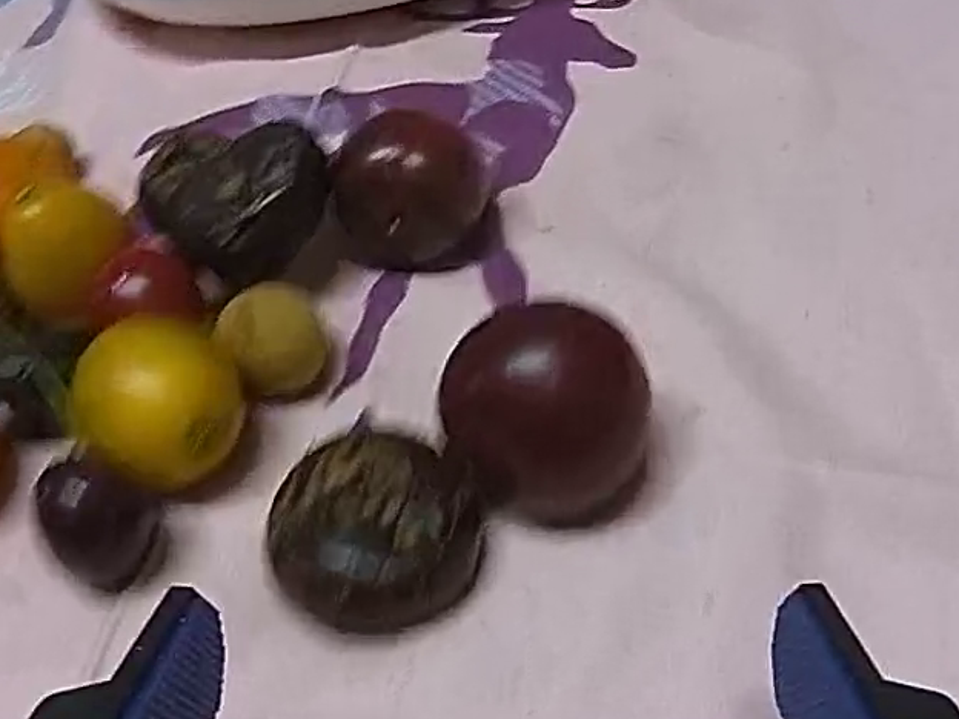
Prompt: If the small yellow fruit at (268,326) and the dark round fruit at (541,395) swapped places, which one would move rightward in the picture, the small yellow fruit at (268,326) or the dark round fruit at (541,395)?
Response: The small yellow fruit

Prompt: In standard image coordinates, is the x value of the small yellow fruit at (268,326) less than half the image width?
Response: Yes

